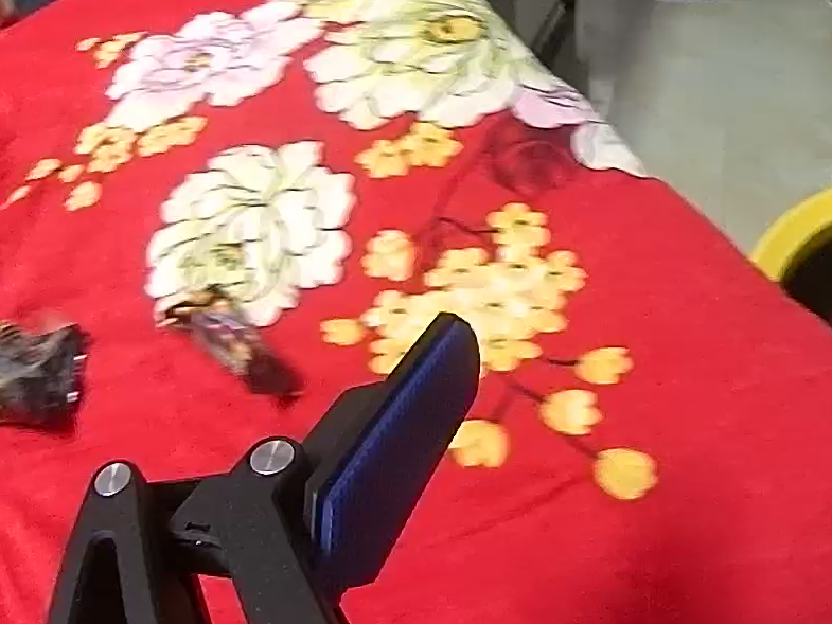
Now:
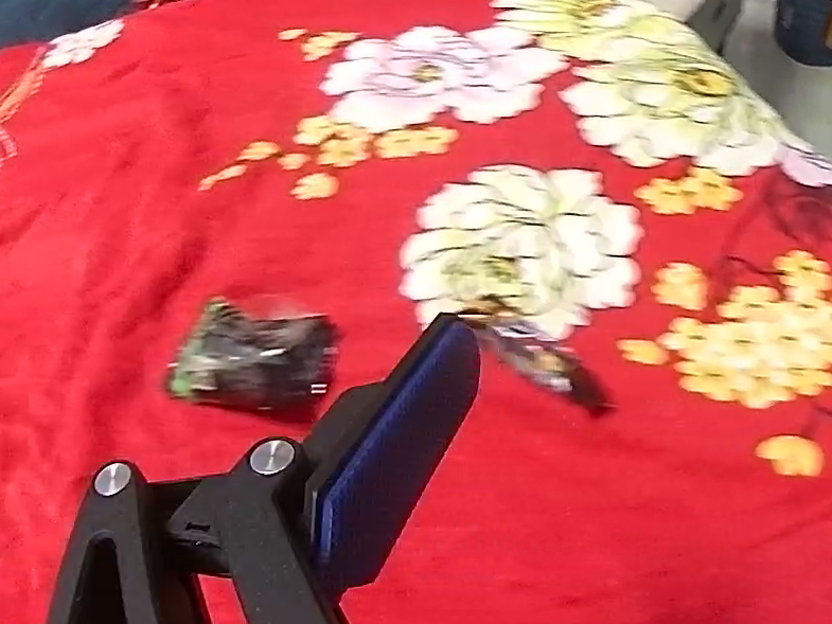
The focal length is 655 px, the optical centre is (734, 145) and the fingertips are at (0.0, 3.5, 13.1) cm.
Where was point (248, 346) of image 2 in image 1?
[18, 363]
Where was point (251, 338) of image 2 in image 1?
[21, 355]
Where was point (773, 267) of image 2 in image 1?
[485, 225]
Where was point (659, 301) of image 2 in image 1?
[367, 274]
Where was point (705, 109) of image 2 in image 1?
[444, 58]
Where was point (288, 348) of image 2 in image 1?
[45, 360]
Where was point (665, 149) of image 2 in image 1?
[391, 107]
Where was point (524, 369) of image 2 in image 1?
[224, 360]
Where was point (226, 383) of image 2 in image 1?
[4, 402]
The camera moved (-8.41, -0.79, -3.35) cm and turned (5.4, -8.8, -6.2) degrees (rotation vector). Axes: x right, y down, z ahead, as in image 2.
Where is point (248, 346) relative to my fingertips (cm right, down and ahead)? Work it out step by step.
Same point in image 1: (18, 363)
Lens distortion: too large to triangulate
Depth by eye ≈ 19.2 cm
Right of the camera ≈ -18.7 cm
Down from the camera ≈ 7.8 cm
From the fingertips = (right, down, depth) - fingertips = (-18.7, 7.8, 19.2) - (0.0, 3.5, 13.1) = (-18.7, 4.3, 6.1) cm
If I closed now, would that point be between the fingertips? no
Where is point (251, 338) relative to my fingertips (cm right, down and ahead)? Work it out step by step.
Same point in image 1: (21, 355)
Lens distortion: too large to triangulate
Depth by eye ≈ 19.7 cm
Right of the camera ≈ -19.0 cm
Down from the camera ≈ 7.6 cm
From the fingertips = (right, down, depth) - fingertips = (-19.0, 7.6, 19.7) - (0.0, 3.5, 13.1) = (-19.0, 4.1, 6.6) cm
If I closed now, would that point be between the fingertips? no
